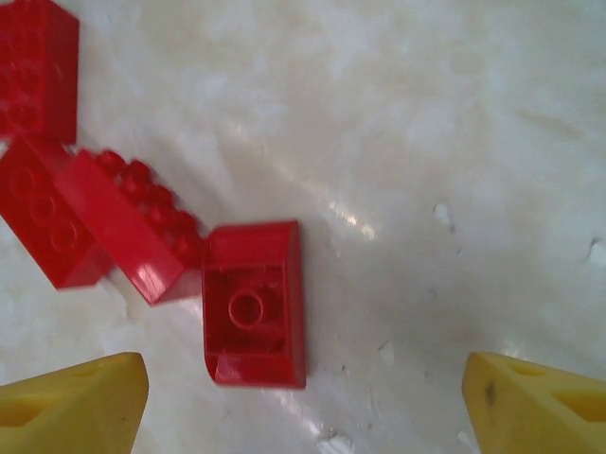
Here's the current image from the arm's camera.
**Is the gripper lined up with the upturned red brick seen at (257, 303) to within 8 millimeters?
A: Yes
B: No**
B: No

